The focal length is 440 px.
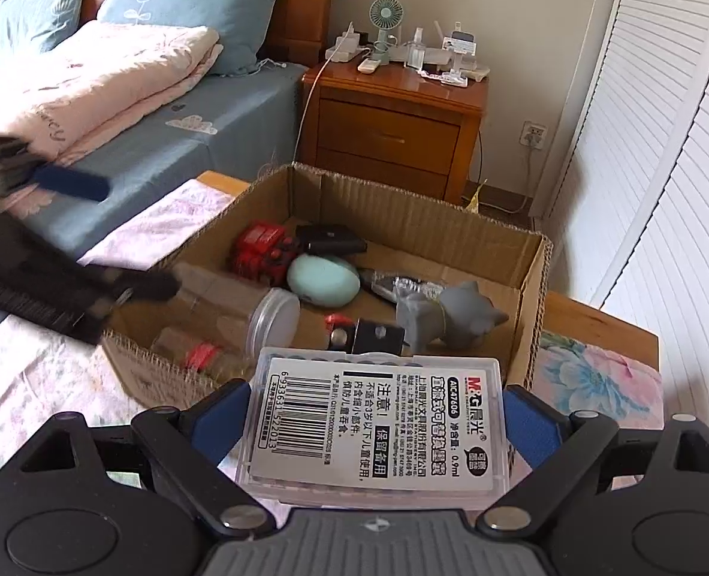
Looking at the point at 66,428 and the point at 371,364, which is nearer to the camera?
the point at 66,428

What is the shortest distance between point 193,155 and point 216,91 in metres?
0.321

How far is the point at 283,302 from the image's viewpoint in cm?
28.1

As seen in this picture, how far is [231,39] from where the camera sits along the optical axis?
1035 millimetres

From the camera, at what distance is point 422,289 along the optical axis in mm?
360

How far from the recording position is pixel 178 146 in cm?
77.8

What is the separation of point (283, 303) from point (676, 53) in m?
0.814

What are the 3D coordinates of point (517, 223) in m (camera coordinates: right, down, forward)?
(0.583, -0.230, 1.520)

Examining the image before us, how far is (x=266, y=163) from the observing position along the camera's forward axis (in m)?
1.063

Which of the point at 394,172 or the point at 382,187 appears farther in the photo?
the point at 394,172

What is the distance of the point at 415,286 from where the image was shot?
1.188 feet

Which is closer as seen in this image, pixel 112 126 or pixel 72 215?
pixel 72 215

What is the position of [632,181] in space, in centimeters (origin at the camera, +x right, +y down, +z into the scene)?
(56.1, -21.7, 76.0)

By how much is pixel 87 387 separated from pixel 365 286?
0.243 meters

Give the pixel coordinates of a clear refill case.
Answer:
[377, 422]

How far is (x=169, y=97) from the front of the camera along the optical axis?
0.920 m

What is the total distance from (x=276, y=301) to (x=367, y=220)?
0.542 ft

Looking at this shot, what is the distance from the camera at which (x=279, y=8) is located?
3.715ft
